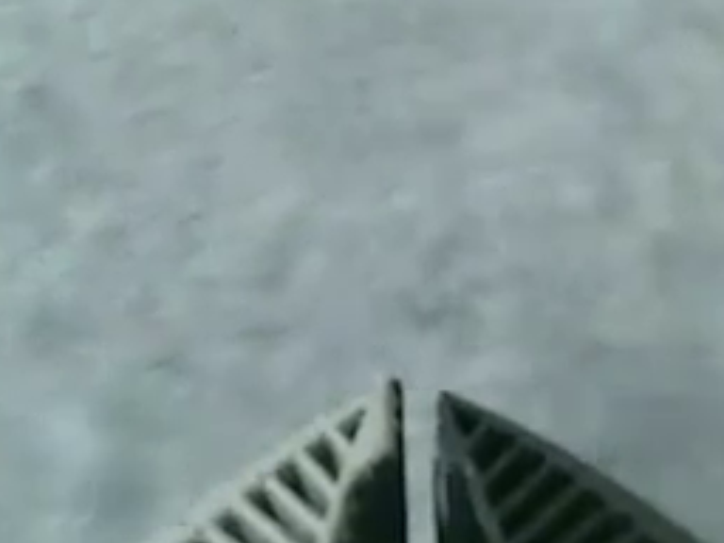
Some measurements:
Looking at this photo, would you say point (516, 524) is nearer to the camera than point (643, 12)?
Yes

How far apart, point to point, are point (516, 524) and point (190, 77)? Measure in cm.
9.4 centimetres

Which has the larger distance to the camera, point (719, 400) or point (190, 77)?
Point (190, 77)

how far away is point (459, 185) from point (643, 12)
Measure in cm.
3.5 centimetres

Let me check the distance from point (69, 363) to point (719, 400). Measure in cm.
8.3 centimetres

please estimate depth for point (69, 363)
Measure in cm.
17.2 centimetres

